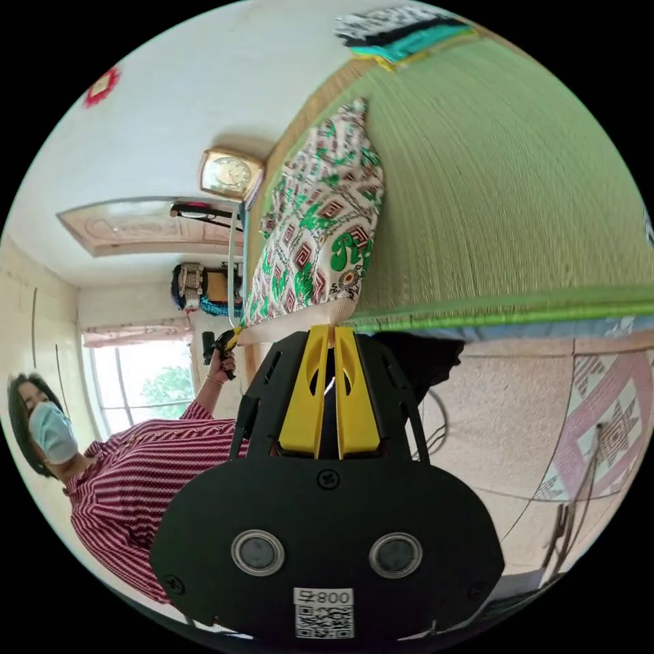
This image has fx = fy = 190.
[request] Guess how far the point at <435, 432> is from the lens. Report lengths in millimetres. Answer in JSON.
[reply] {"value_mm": 864}
[request] Which is farther away in this picture, the point at <305, 430> or the point at <238, 478>? Answer in JSON.
[reply] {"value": "point at <305, 430>"}
[request] How much further from the camera does the point at <231, 187> appear to be than the point at <462, 387> in millimetres? Answer in JSON.
[reply] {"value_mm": 254}
[request] depth of the point at <218, 252>
Report lengths in millimetres. Answer in JSON.
[reply] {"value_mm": 1940}
[request] Camera-to-point at <187, 393> range in millimetres? Answer in JSON.
[reply] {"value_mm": 2601}
[request] Can you measure the point at <187, 393> to the point at <238, 478> in millimetres? Answer in JSON.
[reply] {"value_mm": 3571}
